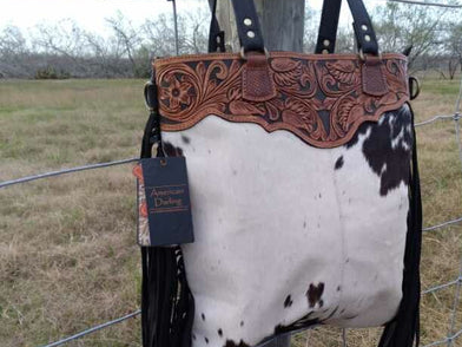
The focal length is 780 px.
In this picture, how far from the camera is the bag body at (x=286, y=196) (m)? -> about 1.060m
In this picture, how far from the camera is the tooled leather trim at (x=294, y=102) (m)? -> about 1.065m
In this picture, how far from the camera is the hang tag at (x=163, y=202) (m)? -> about 1.003m
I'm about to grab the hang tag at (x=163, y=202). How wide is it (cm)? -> about 6.5cm
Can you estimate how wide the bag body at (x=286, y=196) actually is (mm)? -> about 380mm
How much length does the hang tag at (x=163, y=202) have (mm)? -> about 113mm
